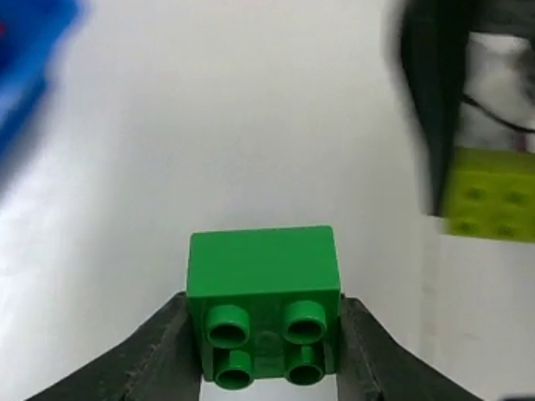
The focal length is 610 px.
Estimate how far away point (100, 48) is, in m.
0.422
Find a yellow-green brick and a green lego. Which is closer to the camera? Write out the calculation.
Yellow-green brick: at (518, 196), depth ≈ 23.4 cm
Green lego: at (262, 292), depth ≈ 12.7 cm
Depths: 12.7 < 23.4
Closer to the camera: green lego
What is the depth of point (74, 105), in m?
0.398
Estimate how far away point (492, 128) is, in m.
0.546
